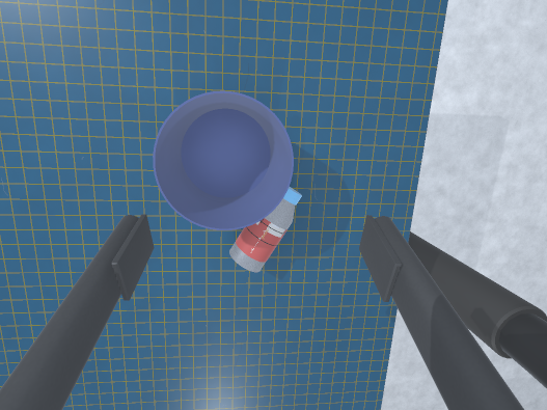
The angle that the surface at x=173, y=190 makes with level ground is 85°.
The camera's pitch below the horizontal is 72°.
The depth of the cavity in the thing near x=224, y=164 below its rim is 86 mm.
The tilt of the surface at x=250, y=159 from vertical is 90°.
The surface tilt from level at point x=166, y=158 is 85°.
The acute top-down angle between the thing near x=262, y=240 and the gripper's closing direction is 58°.
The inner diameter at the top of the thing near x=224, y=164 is 121 mm.
